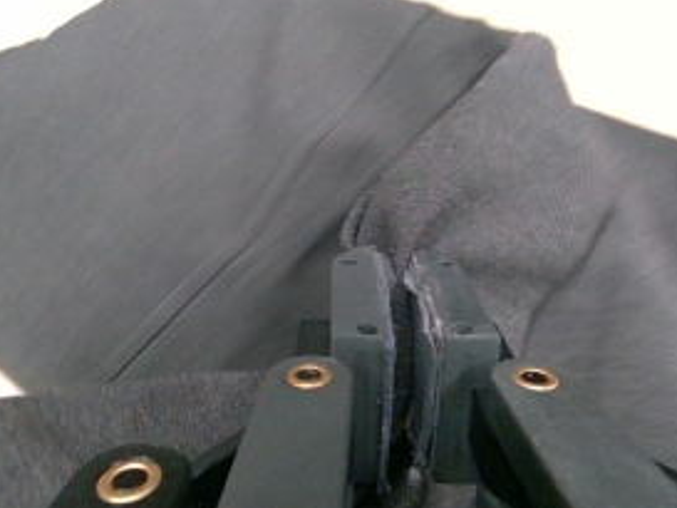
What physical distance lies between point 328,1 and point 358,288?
7.30 inches

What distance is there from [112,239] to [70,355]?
0.041 m

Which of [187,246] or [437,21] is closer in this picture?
[187,246]

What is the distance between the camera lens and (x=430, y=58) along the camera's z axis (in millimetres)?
242

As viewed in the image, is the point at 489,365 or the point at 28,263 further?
the point at 28,263

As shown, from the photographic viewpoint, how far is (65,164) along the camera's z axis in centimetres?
19.5

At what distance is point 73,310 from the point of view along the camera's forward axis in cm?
17.7

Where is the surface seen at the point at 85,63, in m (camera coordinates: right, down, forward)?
(-0.097, -0.073, 0.208)

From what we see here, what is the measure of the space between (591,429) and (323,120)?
17.5 centimetres

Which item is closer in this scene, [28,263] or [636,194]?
[28,263]

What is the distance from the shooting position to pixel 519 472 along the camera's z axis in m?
0.063

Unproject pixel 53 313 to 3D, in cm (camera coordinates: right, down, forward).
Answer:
(-9.3, 2.0, 17.6)

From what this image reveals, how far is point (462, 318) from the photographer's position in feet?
0.286

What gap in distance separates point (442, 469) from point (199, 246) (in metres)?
0.129

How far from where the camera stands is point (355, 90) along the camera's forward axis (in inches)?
8.90

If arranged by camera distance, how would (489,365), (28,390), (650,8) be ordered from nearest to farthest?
(489,365) < (28,390) < (650,8)

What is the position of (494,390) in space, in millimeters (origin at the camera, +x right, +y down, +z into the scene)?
(21, 19, 72)

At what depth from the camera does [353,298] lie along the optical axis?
0.094 meters

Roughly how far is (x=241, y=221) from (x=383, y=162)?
0.059 m

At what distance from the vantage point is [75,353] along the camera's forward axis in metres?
0.173

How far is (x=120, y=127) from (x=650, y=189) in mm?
221

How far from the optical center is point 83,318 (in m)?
0.177

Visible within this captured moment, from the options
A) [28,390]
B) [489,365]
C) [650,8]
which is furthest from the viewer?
[650,8]
